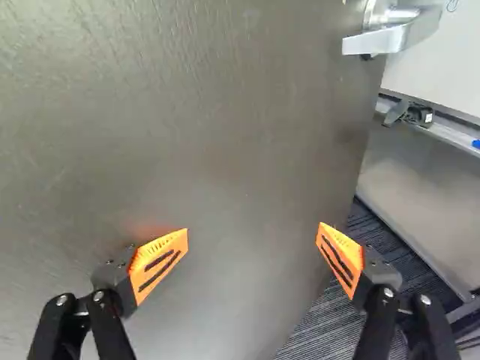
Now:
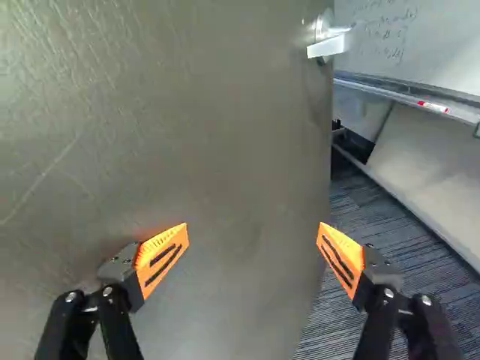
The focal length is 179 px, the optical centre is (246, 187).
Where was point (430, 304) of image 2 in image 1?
on the gripper
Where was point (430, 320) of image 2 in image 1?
on the gripper
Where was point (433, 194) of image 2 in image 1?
[367, 176]
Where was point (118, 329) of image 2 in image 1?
on the gripper
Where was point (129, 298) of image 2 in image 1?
on the gripper
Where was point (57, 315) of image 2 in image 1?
on the gripper
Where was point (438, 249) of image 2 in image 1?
[372, 222]
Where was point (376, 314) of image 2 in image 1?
on the gripper
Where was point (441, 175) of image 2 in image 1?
[372, 159]
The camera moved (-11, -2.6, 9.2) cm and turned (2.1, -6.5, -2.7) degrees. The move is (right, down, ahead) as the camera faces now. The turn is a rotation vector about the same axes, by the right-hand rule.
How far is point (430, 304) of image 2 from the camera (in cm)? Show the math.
Same point in image 1: it moves with the camera, so can't triangulate
Depth by eye ~ 9.5 cm
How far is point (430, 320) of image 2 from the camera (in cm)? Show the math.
Same point in image 1: it moves with the camera, so can't triangulate
Depth by eye ~ 8.7 cm
